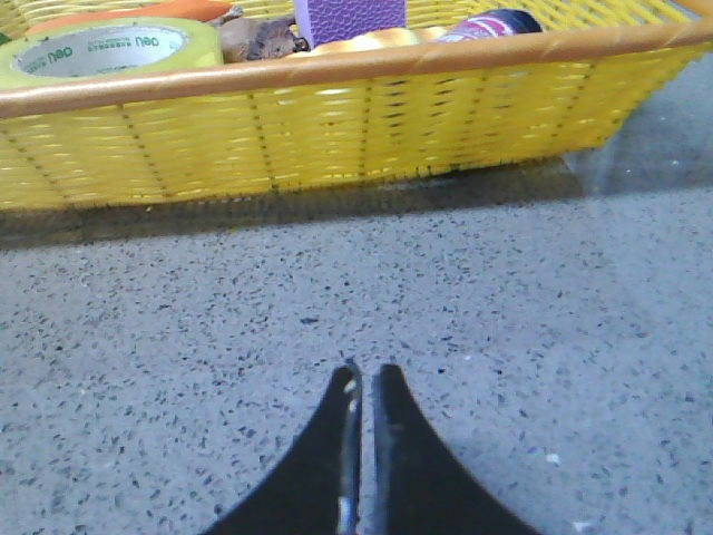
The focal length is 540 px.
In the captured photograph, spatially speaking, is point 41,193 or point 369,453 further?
point 41,193

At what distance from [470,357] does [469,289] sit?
0.107 ft

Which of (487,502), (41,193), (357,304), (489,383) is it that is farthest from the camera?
(41,193)

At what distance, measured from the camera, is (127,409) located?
0.17 m

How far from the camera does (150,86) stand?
0.18 metres

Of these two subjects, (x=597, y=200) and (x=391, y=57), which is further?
(x=597, y=200)

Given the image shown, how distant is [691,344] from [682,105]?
7.72 inches

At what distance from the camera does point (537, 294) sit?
0.20m

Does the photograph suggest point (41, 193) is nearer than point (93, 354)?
No

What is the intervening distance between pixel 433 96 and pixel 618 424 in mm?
124

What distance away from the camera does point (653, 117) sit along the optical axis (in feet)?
0.99

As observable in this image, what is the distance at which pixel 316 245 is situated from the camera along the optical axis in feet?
0.74

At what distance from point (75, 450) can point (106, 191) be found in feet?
0.39

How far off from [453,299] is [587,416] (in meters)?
0.06

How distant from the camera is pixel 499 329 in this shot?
18.3 cm

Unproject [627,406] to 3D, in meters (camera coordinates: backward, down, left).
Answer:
(-0.157, 0.043, -0.076)

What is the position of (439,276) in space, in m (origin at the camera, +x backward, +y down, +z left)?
(-0.206, 0.008, -0.030)

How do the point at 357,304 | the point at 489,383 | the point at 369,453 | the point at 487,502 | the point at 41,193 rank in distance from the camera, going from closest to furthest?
the point at 487,502 → the point at 369,453 → the point at 489,383 → the point at 357,304 → the point at 41,193

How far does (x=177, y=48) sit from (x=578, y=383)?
0.828ft

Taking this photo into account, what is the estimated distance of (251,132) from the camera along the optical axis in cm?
21.0

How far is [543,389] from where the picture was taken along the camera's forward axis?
0.16 m

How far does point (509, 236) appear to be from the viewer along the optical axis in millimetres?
223

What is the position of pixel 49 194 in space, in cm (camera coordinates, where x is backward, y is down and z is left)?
(-23.4, -2.6, 13.3)
